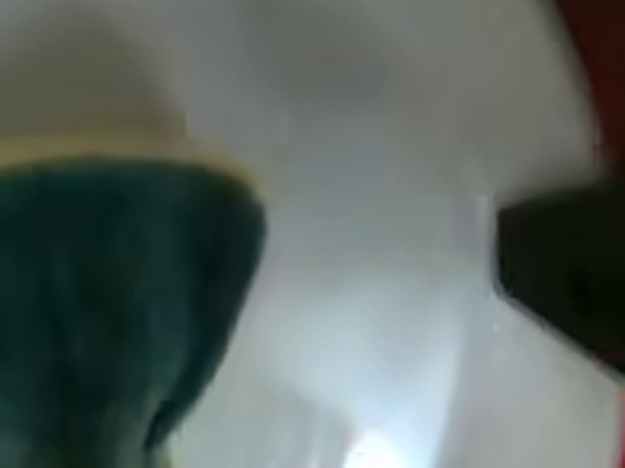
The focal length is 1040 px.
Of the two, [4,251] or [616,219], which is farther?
[616,219]

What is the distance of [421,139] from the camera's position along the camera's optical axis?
0.560 ft

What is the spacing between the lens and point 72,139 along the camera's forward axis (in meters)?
0.147

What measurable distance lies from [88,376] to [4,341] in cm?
1.1

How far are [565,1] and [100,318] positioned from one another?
0.103m

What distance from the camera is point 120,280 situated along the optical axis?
4.79 inches

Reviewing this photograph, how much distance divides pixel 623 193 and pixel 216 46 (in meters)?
0.061

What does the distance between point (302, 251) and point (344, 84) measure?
2.6 cm

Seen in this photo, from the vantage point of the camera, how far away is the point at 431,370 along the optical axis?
18.0cm

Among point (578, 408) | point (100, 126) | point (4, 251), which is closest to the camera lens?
point (4, 251)

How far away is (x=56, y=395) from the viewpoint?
4.71 inches

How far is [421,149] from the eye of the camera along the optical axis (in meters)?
0.171

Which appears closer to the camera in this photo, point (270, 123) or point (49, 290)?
point (49, 290)

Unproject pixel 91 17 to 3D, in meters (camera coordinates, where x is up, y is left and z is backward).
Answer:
(0.030, 0.031, -0.146)

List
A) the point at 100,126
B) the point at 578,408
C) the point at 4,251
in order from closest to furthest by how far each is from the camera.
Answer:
the point at 4,251, the point at 100,126, the point at 578,408

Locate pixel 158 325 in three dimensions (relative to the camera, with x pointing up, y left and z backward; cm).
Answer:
(-1.1, 1.9, -12.4)

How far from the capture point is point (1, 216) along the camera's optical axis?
4.59 inches

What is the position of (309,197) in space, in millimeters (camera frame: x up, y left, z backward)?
(6, 1, -166)

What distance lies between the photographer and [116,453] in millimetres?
123

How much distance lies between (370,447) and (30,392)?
0.074 metres

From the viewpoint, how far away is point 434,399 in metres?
0.181

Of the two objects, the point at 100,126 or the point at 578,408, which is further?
the point at 578,408

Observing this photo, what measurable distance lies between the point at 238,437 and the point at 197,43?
6.1cm
